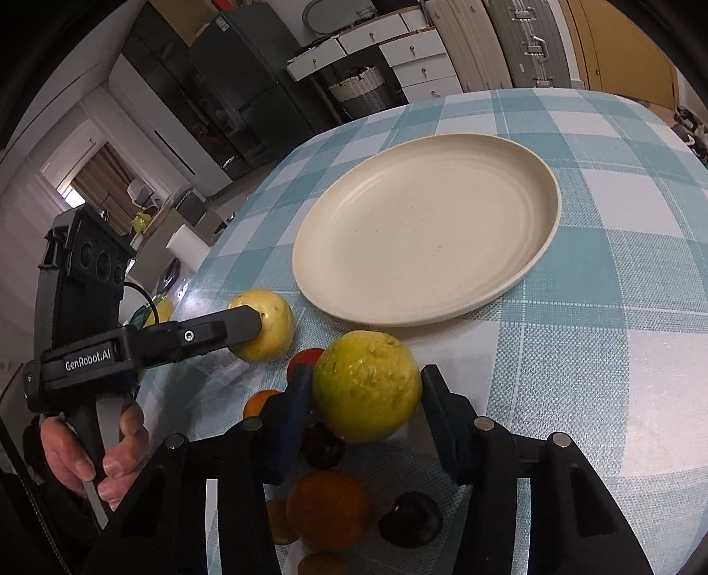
Assess if the surface at (258, 244) is at a larger distance from the camera than the surface at (409, 412). Yes.
What's the distance between the surface at (347, 418) and the plate at (425, 230)? Roughly is fine. 0.15m.
The plate at (425, 230) — depth? Roughly is fine. 0.19m.
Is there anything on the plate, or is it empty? The plate is empty.
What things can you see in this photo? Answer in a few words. Plate, round fruits, two grippers, a hand, checked tablecloth, suitcases, drawers
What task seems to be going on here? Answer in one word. Sorting
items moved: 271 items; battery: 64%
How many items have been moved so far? So far, 271 items have been moved.
